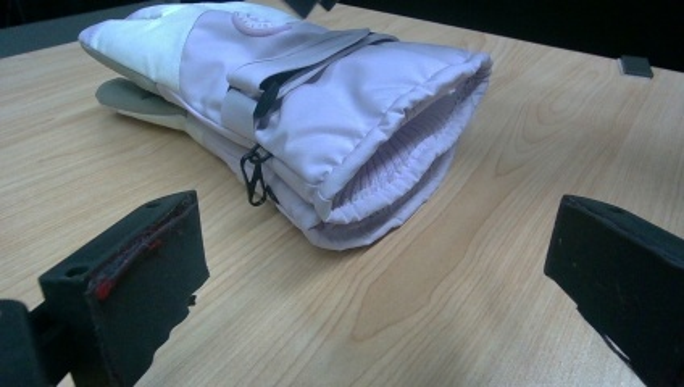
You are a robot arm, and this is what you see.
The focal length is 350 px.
Looking at this photo, is the small black clip at (254,178) farther from the camera than the point at (16,181)? Answer: No
The point at (262,324) vs the point at (662,302): is the first one nearer the camera? Answer: No
The point at (602,83) and the small black clip at (254,178): distance? Answer: About 31.0 cm
Estimate the camera's range to the point at (602,83). Answer: About 29.7 cm
What's the camera depth reading for the point at (365,87)? Answer: About 14.2 cm
